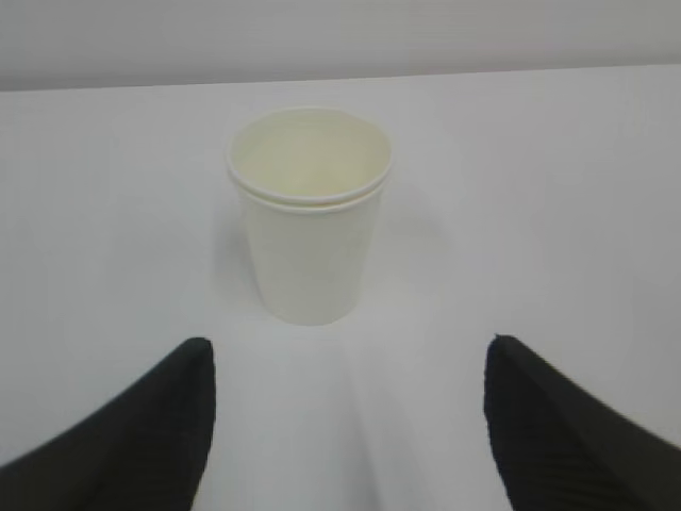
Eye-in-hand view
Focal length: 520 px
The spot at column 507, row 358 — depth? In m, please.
0.105 m
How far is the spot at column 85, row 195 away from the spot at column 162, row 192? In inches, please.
1.8 in
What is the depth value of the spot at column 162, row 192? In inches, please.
13.4 in
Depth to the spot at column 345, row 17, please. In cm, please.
46.3 cm
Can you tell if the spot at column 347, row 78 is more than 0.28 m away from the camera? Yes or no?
Yes
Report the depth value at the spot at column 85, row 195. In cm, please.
33.4 cm
